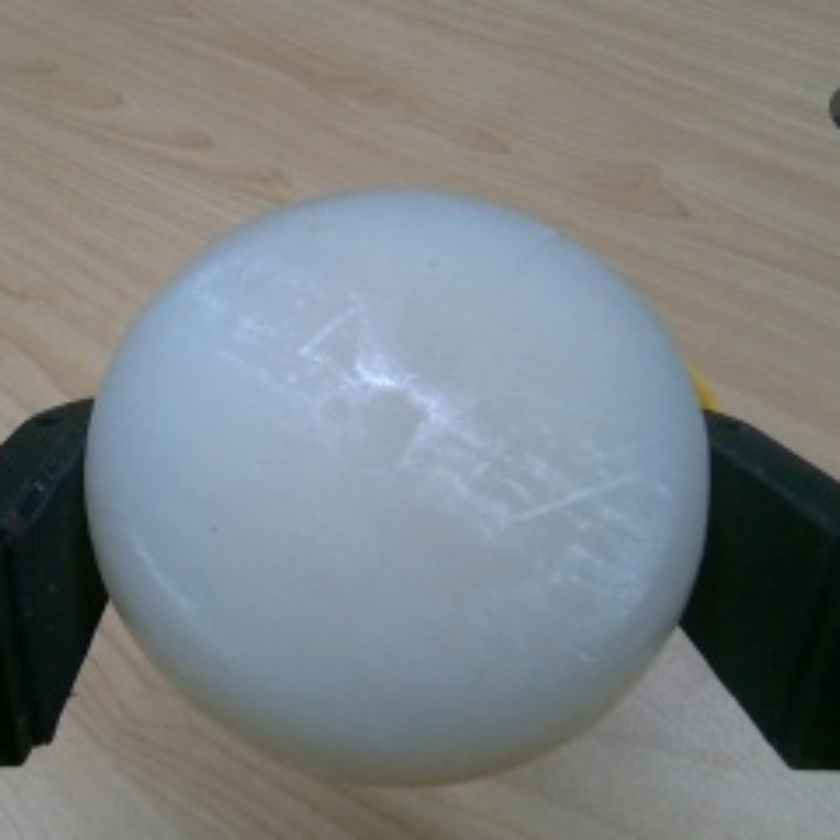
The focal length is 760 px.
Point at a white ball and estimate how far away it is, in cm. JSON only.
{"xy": [400, 435], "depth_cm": 7.1}
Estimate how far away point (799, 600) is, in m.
0.071
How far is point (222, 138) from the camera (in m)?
0.296
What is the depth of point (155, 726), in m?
0.183
